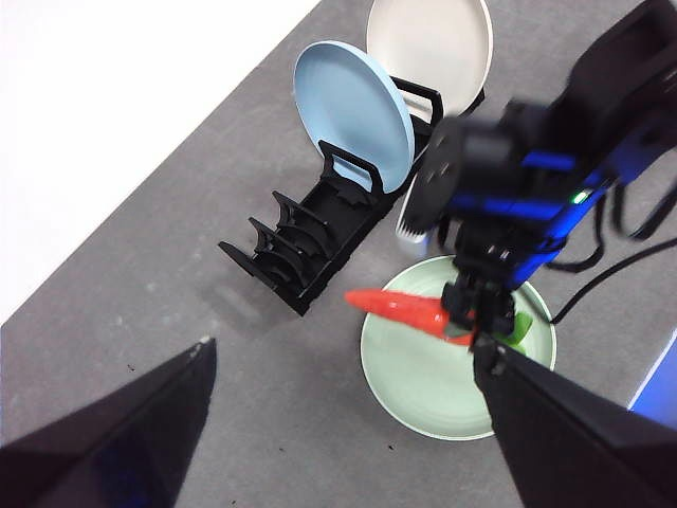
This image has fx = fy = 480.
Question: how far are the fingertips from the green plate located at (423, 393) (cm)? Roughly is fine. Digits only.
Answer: 41

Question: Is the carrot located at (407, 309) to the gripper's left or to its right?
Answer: right

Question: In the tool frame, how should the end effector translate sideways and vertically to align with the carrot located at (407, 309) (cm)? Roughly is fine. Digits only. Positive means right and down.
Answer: (5, 12)

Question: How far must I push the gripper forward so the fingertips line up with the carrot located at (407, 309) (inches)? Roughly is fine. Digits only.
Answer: 10

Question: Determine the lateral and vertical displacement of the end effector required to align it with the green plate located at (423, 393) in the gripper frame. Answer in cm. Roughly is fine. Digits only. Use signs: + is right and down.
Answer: (8, 25)

